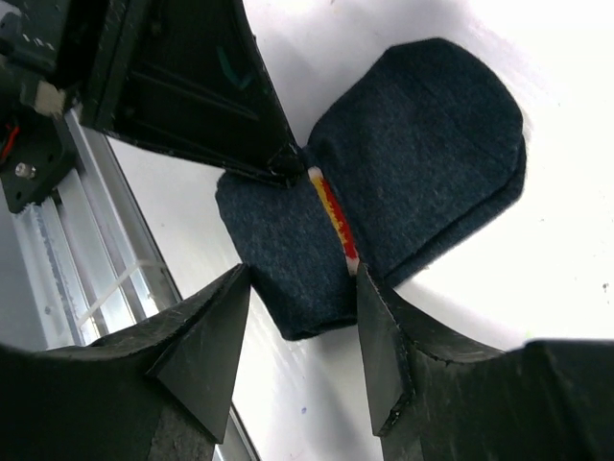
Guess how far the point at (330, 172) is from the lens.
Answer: 17 cm
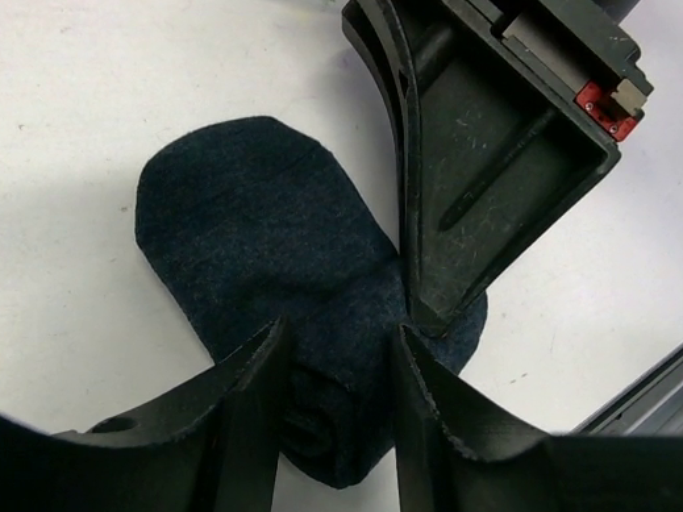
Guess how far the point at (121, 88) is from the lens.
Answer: 17 cm
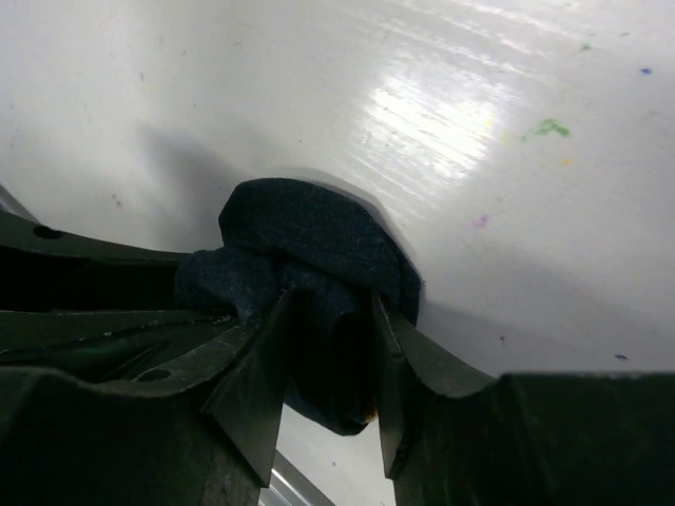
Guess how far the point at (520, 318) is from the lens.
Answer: 12 cm
